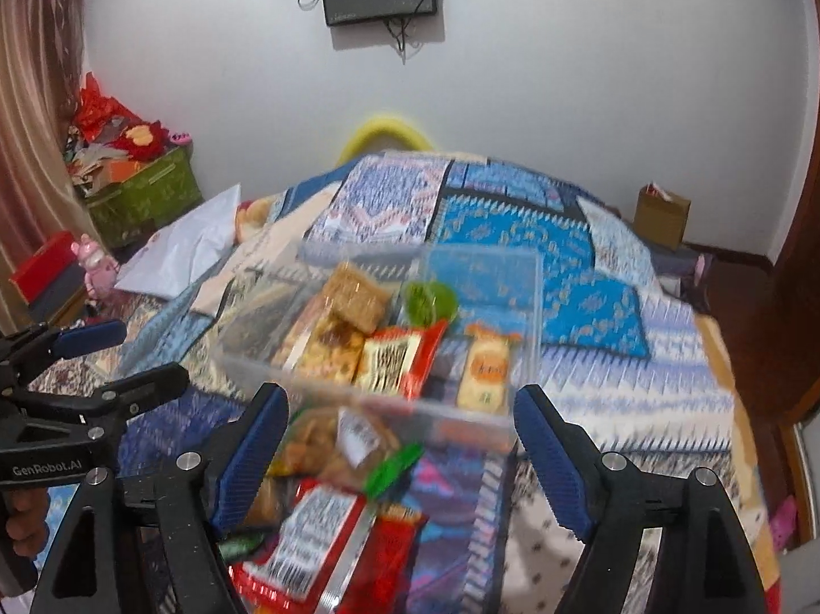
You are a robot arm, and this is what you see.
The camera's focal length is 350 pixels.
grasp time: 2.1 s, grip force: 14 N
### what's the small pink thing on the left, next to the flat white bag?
It's a pink toy figure that looks like a pig.

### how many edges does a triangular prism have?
A triangular prism has 9 edges.

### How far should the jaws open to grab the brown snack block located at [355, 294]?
5.8 centimetres

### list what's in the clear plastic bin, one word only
Snacks

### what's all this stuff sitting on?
A bed with a patchwork cover

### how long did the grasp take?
The grasp took 2.1 s.

